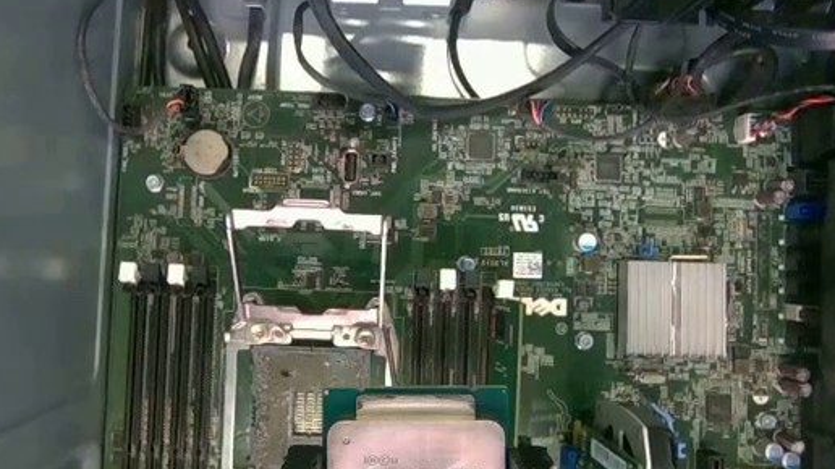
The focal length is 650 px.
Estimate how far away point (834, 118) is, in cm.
26.4
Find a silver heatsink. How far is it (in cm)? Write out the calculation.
Position in the image: (670, 301)
Edges: (621, 307), (726, 310)
Size in pixels = sqrt((726 - 621)^2 + (310 - 307)^2) = 105 px
True size: about 4.5 cm
Distance = focal length * true size / size in pixels = 650 * 4.5 / 105 = 27.9 cm
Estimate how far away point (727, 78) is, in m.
0.30
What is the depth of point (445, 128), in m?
0.29
